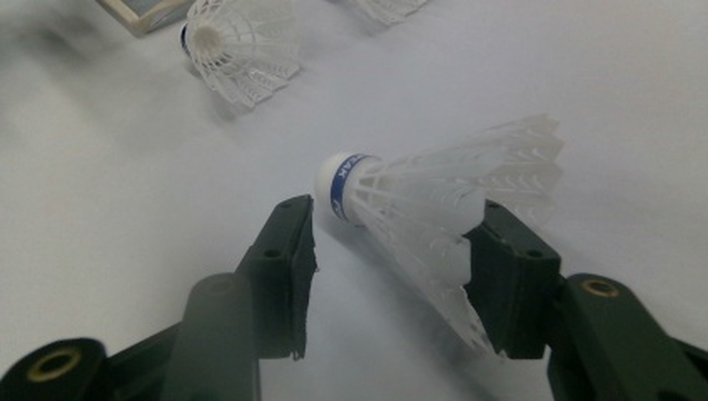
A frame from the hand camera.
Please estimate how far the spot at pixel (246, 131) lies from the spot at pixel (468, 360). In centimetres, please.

14.6

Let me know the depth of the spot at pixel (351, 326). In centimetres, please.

12.0

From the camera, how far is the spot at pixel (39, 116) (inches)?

9.0

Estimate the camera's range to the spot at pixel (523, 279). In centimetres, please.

6.8

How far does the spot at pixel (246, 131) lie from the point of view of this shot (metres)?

0.188

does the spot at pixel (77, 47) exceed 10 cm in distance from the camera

yes

